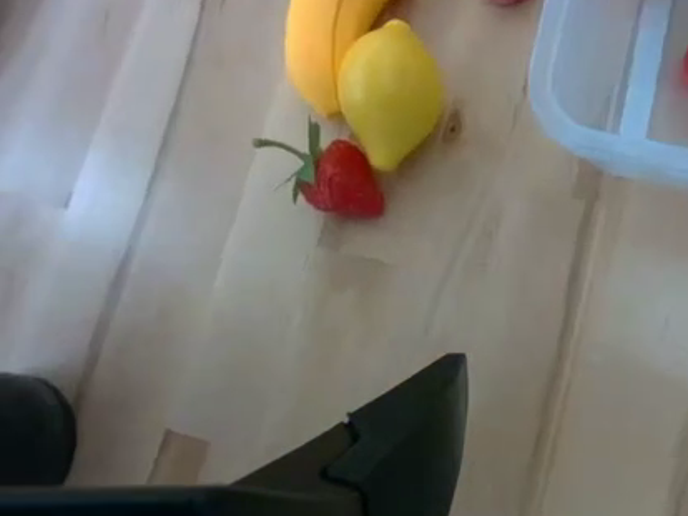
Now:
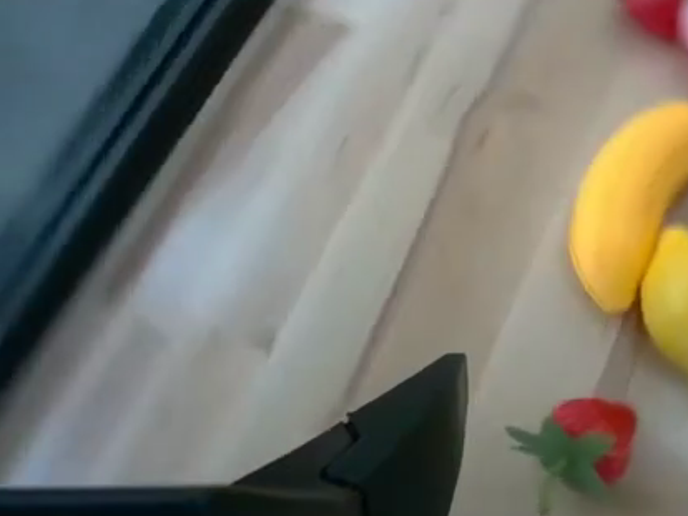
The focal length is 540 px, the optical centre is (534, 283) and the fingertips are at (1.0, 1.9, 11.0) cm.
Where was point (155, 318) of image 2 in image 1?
out of view
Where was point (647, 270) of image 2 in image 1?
[339, 67]
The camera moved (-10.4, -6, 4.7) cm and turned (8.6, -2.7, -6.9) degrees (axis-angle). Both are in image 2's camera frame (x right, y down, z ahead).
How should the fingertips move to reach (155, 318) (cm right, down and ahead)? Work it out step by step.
Same point in image 1: out of view, so can't triangulate
Depth by eye ~ 23.5 cm
Right of the camera ~ -16.7 cm
Down from the camera ~ 1.6 cm
From the fingertips = (right, down, depth) - fingertips = (-16.7, 1.6, 23.5) - (1.0, 1.9, 11.0) = (-17.7, -0.3, 12.5) cm
Is that point where the fingertips would close? no
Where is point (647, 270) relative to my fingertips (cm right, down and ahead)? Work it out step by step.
Same point in image 1: (339, 67)
Lens distortion: small
With the camera's turn undone = (339, 67) rotated by (-8.6, 2.7, 6.9) degrees = (397, 140)
Shift in x = 397 - 647 = -250 px
Pixels from centre = 397 - 534 = -137 px
Depth = (focal length * move right - pixels from centre * move ahead) / shift = (540 * (-10.4) - (-137) * 4.7) / (-250) = (-5616 - (-643.9)) / (-250) = -4972.1 / (-250) = 19.9 cm
Right of the camera = (x - centre x) * depth / focal length = (647 - 534) * 19.9 / 540 = 4.2 cm
Down from the camera = (y - centre y) * depth / focal length = (270 - 283) * 19.9 / 540 = -0.5 cm
From the fingertips = (right, down, depth) - fingertips = (4.2, -0.5, 19.9) - (1.0, 1.9, 11.0) = (3.2, -2.4, 8.9) cm
Is that point where the fingertips would close? no
